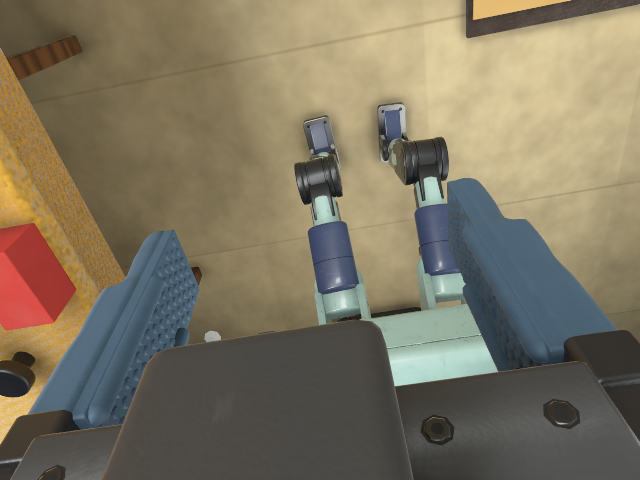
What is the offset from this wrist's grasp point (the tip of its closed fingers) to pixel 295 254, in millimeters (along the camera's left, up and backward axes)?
(78, -48, -1270)

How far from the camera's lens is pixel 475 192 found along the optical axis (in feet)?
0.446

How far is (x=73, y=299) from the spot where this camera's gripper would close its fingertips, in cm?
50.8

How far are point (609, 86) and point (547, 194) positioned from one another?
327mm

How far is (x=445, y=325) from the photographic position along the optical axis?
1.792ft

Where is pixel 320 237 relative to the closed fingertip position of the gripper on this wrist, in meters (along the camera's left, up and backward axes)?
(-0.003, 0.004, -0.599)

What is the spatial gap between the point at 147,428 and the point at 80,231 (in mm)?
674

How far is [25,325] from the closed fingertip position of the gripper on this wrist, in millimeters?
482

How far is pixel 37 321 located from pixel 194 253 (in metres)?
0.929

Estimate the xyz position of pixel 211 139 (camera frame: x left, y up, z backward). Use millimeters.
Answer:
(299, 277, -1208)

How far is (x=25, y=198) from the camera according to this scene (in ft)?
1.586

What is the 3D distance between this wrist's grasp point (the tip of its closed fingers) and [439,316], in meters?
0.446

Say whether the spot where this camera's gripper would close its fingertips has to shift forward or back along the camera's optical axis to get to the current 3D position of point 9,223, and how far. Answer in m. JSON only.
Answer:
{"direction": "forward", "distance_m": 0.333}

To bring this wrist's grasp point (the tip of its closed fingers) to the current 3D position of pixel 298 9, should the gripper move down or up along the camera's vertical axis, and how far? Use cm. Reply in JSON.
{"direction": "up", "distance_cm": 54.6}

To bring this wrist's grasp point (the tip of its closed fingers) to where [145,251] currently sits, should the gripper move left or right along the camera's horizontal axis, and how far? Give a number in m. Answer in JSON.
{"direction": "left", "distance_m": 0.055}

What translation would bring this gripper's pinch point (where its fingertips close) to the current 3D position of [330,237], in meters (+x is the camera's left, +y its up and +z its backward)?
(-0.020, 0.004, -0.595)

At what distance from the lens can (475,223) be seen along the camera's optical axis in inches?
4.86

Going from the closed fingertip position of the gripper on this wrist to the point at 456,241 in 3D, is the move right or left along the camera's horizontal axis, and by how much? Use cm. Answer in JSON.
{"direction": "right", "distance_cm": 4.7}

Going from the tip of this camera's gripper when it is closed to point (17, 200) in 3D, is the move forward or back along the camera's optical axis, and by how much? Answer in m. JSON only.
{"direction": "forward", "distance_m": 0.319}

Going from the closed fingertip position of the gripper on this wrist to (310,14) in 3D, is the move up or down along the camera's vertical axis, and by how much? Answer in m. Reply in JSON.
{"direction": "up", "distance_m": 0.537}
